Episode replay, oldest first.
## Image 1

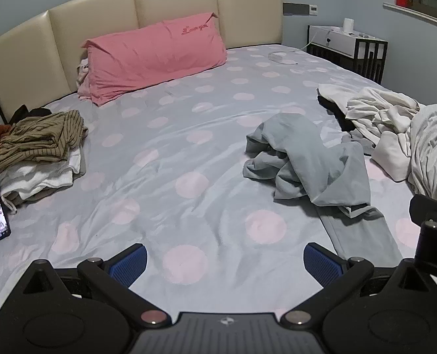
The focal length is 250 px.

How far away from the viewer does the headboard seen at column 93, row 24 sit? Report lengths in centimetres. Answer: 96.1 centimetres
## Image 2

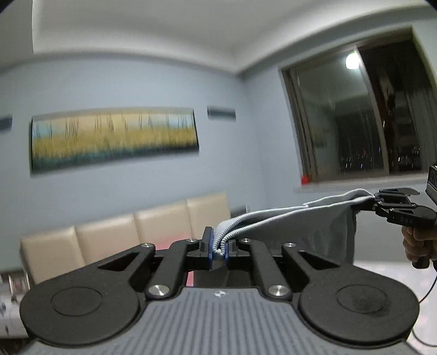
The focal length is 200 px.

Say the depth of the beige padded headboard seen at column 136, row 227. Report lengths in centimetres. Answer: 140.9 centimetres
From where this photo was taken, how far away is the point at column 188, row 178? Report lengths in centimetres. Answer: 177.4 centimetres
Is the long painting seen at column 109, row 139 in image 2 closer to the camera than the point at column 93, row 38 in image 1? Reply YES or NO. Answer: NO
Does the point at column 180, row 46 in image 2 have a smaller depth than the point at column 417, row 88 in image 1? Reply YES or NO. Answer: NO
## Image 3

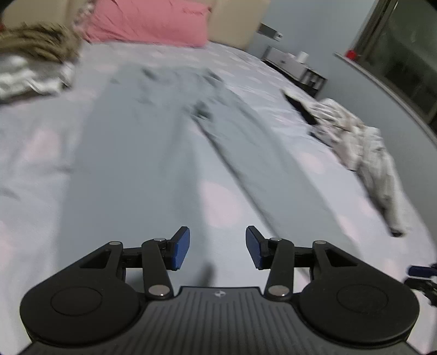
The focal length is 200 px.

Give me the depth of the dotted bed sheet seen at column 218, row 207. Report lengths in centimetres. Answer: 26.8 centimetres
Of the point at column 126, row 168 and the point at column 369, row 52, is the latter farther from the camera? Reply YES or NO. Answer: YES
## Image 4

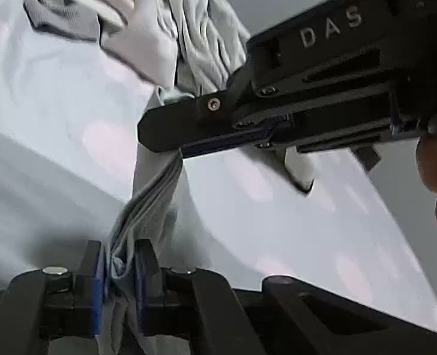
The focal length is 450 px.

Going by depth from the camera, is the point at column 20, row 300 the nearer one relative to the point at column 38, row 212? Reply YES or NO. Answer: YES
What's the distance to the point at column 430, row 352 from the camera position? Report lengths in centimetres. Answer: 7.0 centimetres
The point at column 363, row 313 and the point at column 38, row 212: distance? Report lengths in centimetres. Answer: 20.4 centimetres
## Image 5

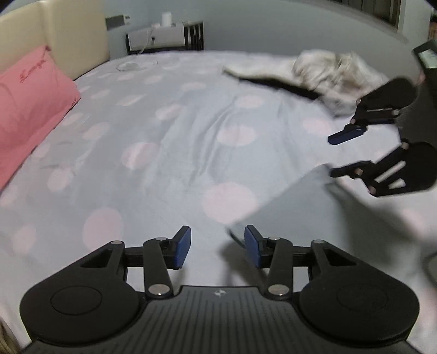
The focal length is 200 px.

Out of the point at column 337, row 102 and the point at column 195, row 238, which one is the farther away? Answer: the point at column 337, row 102
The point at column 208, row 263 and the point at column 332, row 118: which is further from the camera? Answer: the point at column 332, row 118
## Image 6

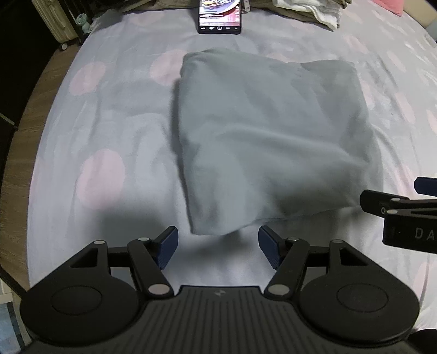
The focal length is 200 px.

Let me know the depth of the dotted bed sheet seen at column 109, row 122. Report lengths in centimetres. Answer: 21.3 centimetres
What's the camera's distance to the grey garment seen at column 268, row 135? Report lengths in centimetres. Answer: 18.7 centimetres
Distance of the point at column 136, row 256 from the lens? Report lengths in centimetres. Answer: 8.0 centimetres
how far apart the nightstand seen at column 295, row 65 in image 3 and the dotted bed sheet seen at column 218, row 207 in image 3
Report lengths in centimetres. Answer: 161.8 centimetres
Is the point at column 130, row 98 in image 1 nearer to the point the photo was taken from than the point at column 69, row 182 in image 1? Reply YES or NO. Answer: NO
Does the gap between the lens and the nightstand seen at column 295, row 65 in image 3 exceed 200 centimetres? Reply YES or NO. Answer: NO
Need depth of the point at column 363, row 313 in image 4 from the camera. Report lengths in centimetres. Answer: 8.7 centimetres
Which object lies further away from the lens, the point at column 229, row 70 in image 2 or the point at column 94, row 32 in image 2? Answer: the point at column 229, row 70 in image 2
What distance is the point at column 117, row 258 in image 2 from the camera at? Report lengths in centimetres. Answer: 7.7 centimetres
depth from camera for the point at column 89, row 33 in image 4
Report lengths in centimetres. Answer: 45.1 centimetres
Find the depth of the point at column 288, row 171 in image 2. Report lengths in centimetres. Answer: 214.7 centimetres
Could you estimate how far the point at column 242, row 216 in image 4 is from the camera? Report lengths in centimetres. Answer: 43.2 centimetres
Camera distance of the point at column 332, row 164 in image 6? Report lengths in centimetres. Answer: 19.6 centimetres
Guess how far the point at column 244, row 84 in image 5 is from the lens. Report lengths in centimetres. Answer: 52.2 centimetres
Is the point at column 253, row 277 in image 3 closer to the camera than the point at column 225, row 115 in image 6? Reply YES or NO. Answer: NO
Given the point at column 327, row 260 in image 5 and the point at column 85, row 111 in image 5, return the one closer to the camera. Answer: the point at column 327, row 260 in image 5
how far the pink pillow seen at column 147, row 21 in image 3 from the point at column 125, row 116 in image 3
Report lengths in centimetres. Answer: 79.0 centimetres
